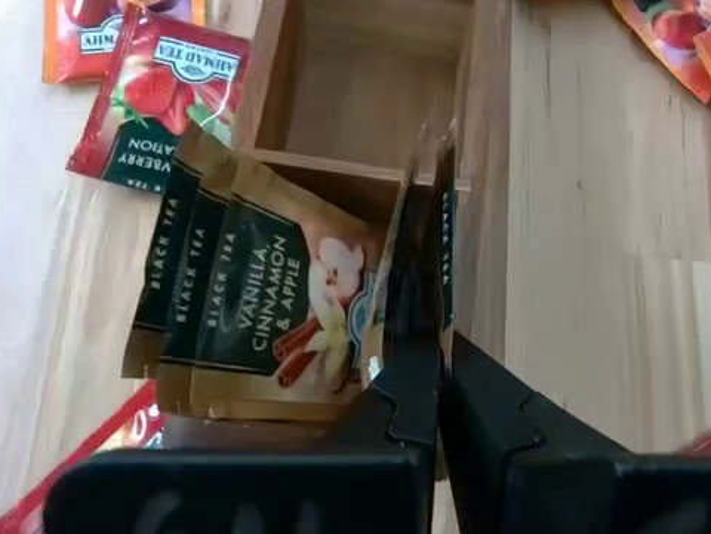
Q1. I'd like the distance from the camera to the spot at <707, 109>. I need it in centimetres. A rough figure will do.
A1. 20 centimetres

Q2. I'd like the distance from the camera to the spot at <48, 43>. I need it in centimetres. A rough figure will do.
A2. 21 centimetres

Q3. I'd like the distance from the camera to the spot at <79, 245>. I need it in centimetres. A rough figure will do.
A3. 19 centimetres

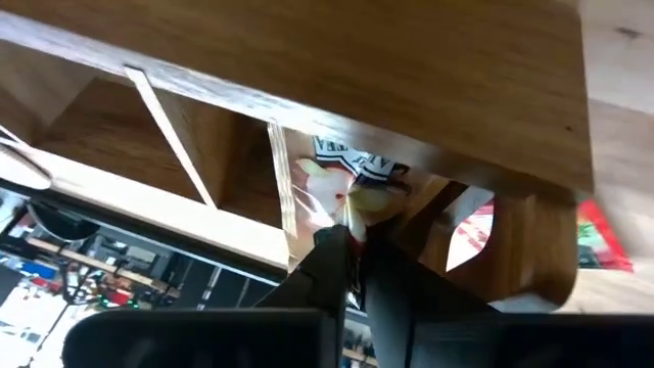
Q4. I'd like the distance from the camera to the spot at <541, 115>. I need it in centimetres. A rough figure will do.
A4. 5 centimetres

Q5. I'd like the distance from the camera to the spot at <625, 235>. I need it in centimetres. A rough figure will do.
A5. 13 centimetres

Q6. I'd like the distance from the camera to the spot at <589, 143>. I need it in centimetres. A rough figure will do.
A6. 5 centimetres

